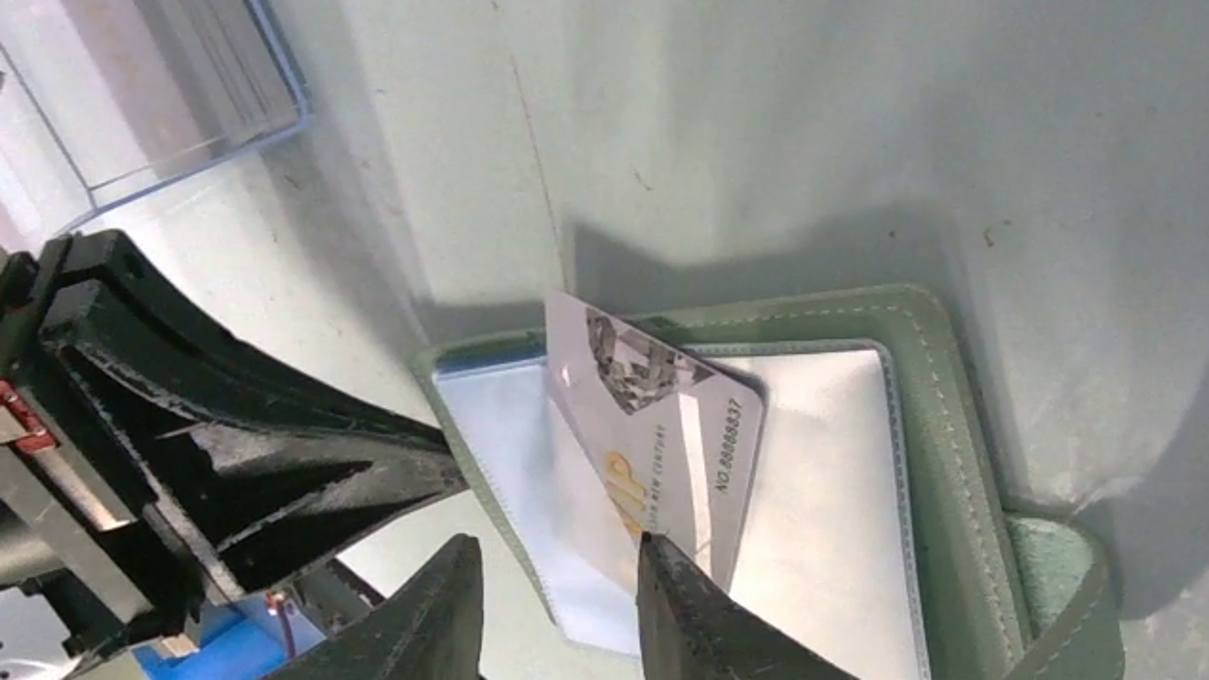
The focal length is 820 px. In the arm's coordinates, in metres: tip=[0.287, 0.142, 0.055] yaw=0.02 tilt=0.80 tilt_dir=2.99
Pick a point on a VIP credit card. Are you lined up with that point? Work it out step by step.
VIP credit card: pixel (659, 414)
Going straight down, the gripper lands at: (702, 436)
Error right in the picture ≈ -0.011 m
Error up in the picture ≈ 0.000 m
Picture right, in the arm's axes = (cos(yaw), sin(yaw)) = (cos(0.02), sin(0.02)) = (1.000, 0.020)
Picture up, in the arm's axes = (-sin(yaw), cos(yaw)) = (-0.020, 1.000)
Move = error right × picture right + error up × picture up = -0.011 × (1.000, 0.020) + 0.000 × (-0.020, 1.000) = (-0.011, 0.000) m
New position = tip + move = (0.287, 0.142) + (-0.011, 0.000) = (0.276, 0.142) m
Length of the move = √((-0.011)² + 0.000²) = 0.011 m
Lined up (within 0.02 m)? 0.011 < 0.02, so yes
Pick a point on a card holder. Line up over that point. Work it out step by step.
Card holder: pixel (1017, 604)
Going straight down, the gripper lands at: (702, 436)
Error right in the picture ≈ 0.064 m
Error up in the picture ≈ 0.001 m
Picture right, in the arm's axes = (cos(yaw), sin(yaw)) = (cos(0.02), sin(0.02)) = (1.000, 0.020)
Picture up, in the arm's axes = (-sin(yaw), cos(yaw)) = (-0.020, 1.000)
Move = error right × picture right + error up × picture up = 0.064 × (1.000, 0.020) + 0.001 × (-0.020, 1.000) = (0.064, 0.002) m
New position = tip + move = (0.287, 0.142) + (0.064, 0.002) = (0.351, 0.144) m
Length of the move = √(0.064² + 0.002²) = 0.064 m
Lined up before the move (within 0.02 m)? 0.064 ≥ 0.02, so no
